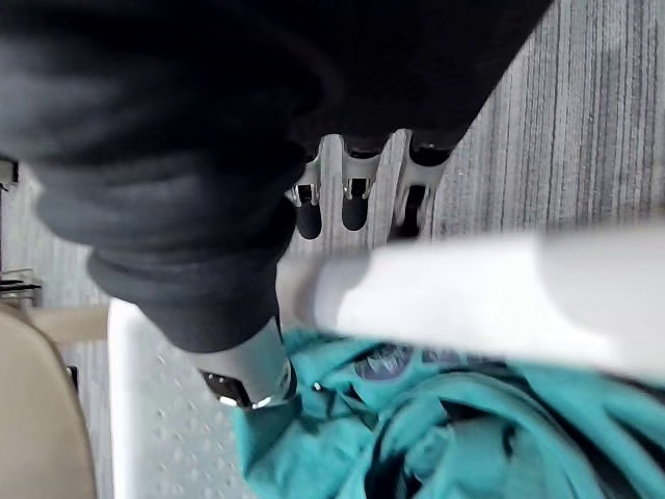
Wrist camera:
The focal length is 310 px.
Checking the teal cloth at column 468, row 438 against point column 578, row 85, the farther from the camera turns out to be point column 578, row 85.
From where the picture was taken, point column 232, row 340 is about 7.2 centimetres away.
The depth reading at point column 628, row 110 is 42.4 centimetres.
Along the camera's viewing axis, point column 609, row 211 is 43.7 centimetres out.
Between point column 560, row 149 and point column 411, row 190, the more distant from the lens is point column 560, row 149.
